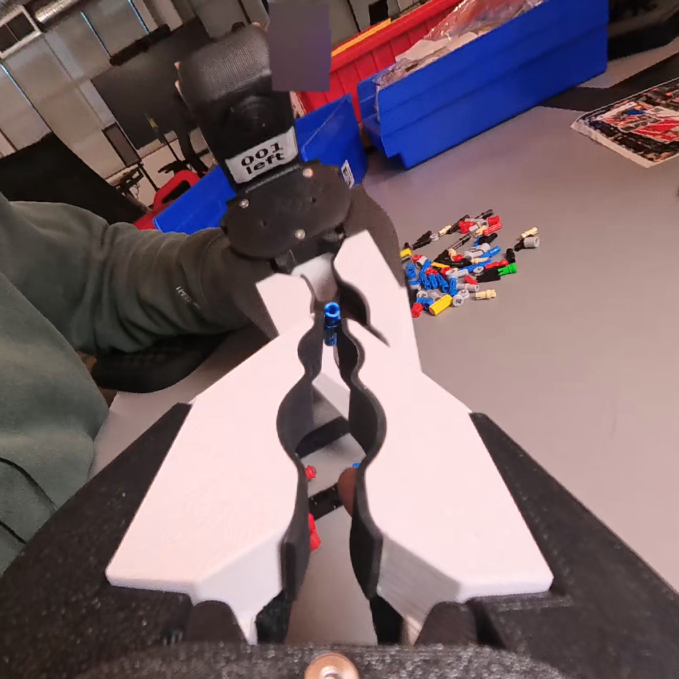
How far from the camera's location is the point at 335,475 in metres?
0.240

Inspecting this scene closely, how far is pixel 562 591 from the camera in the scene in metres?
0.061

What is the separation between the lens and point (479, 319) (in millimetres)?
294

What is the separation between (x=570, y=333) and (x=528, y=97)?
463 mm

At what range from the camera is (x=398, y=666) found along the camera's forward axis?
0.049 metres

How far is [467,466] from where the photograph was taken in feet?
0.265

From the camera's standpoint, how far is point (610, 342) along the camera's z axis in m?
0.233

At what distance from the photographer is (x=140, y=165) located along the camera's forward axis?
163.58 inches

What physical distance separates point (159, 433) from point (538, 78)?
0.651 m

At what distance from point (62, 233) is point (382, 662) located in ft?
1.472

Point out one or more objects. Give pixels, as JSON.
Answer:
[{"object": "pin", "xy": [330, 323]}]

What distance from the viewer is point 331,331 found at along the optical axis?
0.148m

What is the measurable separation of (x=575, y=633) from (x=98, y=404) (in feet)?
1.373

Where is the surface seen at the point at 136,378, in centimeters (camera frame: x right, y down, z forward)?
(-19.0, 3.7, 42.6)

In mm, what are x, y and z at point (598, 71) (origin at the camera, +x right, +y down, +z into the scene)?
(316, -324, 583)
